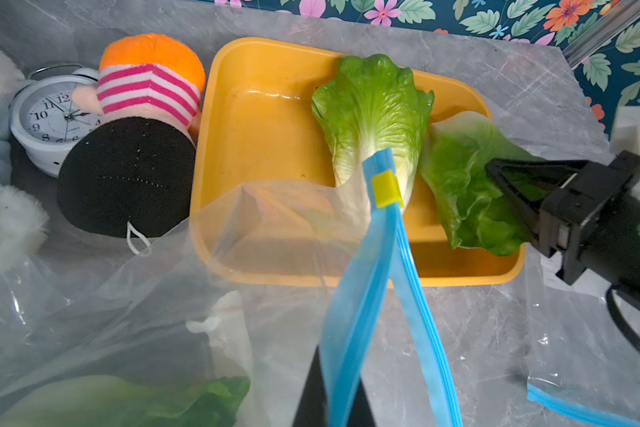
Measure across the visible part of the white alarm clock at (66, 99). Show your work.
Actual span ≈ 9.4 cm
Edges: (25, 150), (91, 69)
Span in the image = sqrt((91 - 25)^2 + (150 - 69)^2) = 104 px
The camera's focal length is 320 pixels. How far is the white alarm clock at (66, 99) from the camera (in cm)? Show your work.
Depth = focal length * actual span / span in the image = 320 * 9.4 / 104 = 28.9 cm
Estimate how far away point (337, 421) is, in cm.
6.6
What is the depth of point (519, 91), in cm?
58.6
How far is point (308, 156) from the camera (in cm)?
39.8
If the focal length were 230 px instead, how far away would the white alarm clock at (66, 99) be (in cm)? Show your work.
Depth = focal length * actual span / span in the image = 230 * 9.4 / 104 = 20.8 cm
